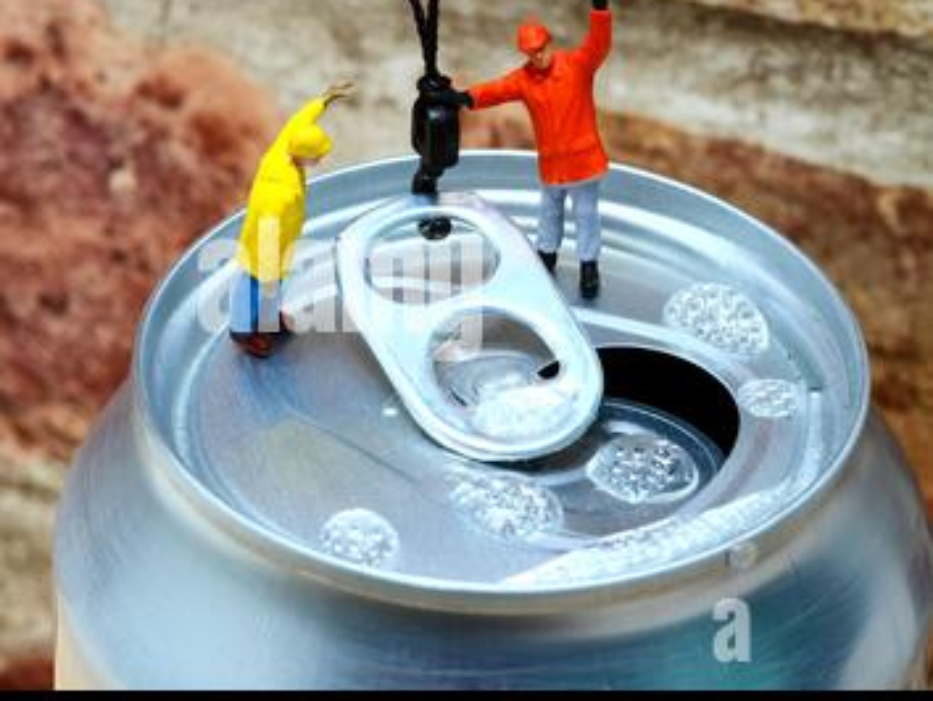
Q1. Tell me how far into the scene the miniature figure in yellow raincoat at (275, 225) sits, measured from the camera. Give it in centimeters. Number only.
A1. 26.1

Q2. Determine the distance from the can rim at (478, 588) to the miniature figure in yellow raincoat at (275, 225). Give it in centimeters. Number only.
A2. 3.5

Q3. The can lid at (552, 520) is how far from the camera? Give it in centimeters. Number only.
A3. 25.6

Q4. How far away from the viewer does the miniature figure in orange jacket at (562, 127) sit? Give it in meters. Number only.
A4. 0.263

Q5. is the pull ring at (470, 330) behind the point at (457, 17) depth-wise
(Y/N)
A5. N

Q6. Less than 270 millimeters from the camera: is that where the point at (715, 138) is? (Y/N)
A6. N

